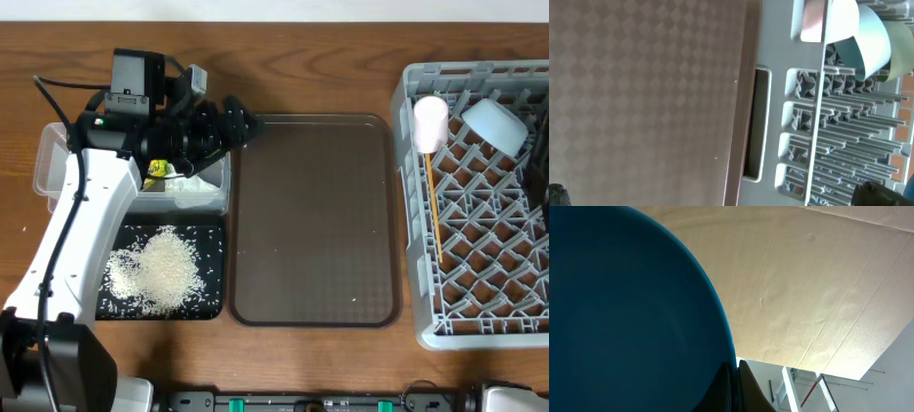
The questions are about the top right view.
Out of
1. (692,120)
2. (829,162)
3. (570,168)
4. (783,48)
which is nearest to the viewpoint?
(570,168)

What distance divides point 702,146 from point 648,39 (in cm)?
14.6

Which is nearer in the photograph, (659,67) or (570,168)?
(570,168)

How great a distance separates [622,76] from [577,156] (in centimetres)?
8.1

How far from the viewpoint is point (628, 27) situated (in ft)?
0.937

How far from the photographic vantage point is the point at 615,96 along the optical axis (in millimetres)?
287

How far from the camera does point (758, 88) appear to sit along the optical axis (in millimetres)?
420

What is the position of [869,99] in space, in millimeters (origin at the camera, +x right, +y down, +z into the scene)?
(254, -7, 607)

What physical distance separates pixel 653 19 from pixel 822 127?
0.370 m

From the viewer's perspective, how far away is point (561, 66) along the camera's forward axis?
0.246 metres

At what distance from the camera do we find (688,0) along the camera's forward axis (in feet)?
1.090

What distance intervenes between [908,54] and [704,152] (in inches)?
16.35

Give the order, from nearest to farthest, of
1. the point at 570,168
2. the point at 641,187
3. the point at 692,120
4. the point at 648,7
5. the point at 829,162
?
the point at 570,168, the point at 648,7, the point at 641,187, the point at 692,120, the point at 829,162

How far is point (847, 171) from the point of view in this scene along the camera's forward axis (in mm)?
550

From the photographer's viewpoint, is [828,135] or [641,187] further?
[828,135]

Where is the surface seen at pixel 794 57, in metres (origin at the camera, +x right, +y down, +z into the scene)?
(0.075, -0.055, 0.389)

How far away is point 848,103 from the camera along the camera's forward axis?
20.72 inches

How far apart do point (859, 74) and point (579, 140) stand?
381mm

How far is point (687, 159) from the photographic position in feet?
1.210

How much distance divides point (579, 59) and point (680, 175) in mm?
174

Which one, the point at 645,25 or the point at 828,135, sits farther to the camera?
the point at 828,135

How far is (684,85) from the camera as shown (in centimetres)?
34.8

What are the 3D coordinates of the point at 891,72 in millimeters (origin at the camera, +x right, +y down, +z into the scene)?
(280, -55, 577)
